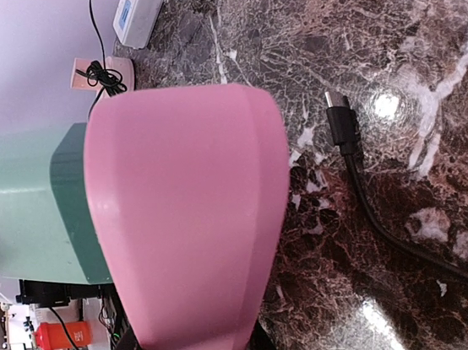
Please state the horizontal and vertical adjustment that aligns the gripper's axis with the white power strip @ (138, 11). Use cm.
5.9 cm left, 12.9 cm up
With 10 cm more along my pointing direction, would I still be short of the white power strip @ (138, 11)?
yep
